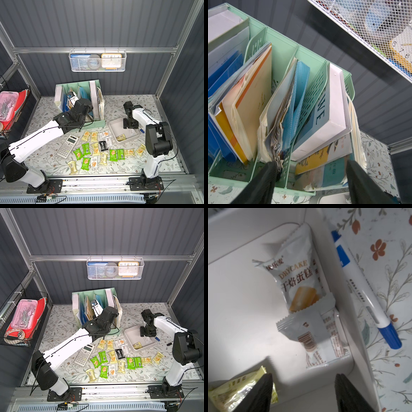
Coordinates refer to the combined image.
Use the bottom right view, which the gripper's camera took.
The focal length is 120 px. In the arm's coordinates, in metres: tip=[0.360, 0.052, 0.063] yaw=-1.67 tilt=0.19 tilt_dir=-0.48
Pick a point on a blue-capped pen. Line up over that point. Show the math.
Blue-capped pen: at (367, 289)
Where the gripper would land: (303, 345)
Error right in the picture: about 0.062 m
Error up in the picture: about 0.063 m
Picture right, in the arm's axes = (cos(yaw), sin(yaw)) = (cos(-1.67), sin(-1.67)) = (-0.099, -0.995)
Picture up, in the arm's axes = (-sin(yaw), cos(yaw)) = (0.995, -0.099)
Move = error right * picture right + error up * picture up = 0.062 * (-0.099, -0.995) + 0.063 * (0.995, -0.099) = (0.057, -0.068) m
Goal = tip + move = (0.360, 0.052) + (0.057, -0.068) = (0.417, -0.016) m
Length of the move = sqrt(0.057^2 + (-0.068)^2) = 0.089 m
Lined up to begin with (within 0.02 m)? 0.089 >= 0.02, so no
